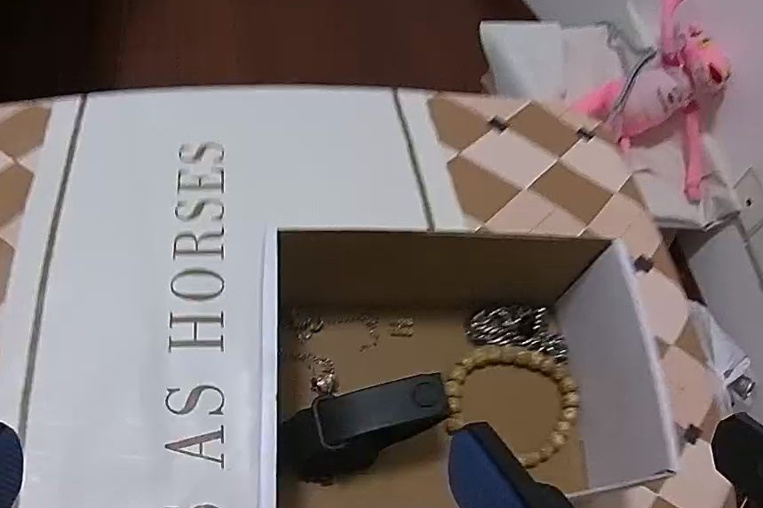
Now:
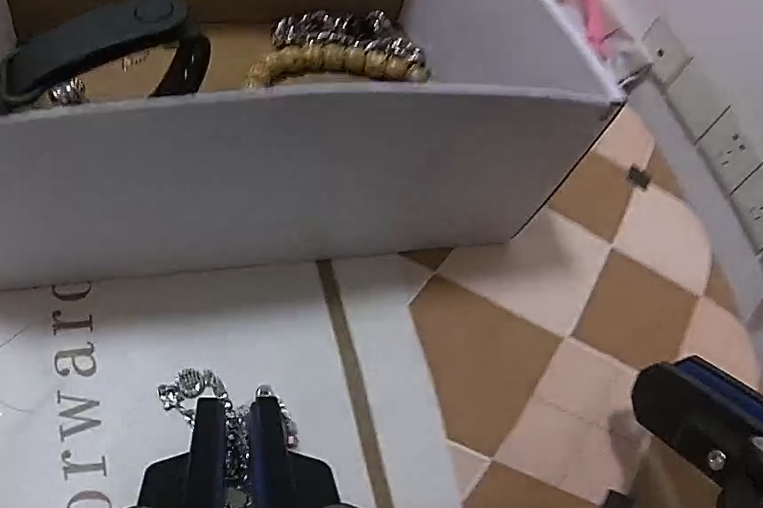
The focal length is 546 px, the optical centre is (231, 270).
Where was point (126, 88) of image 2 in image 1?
[364, 374]
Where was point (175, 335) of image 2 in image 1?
out of view
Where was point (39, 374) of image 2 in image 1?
out of view
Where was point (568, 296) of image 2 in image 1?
out of view
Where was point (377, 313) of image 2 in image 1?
out of view
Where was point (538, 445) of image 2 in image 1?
out of view
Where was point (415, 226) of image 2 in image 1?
out of view
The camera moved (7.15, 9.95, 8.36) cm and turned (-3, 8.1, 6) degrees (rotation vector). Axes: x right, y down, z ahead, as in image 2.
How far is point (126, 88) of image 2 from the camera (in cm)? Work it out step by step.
Match in image 1: (364, 374)
Lens distortion: too large to triangulate
Depth ~ 19.1 cm
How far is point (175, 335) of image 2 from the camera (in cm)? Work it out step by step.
Match in image 1: out of view, so can't triangulate
Depth ~ 14.9 cm
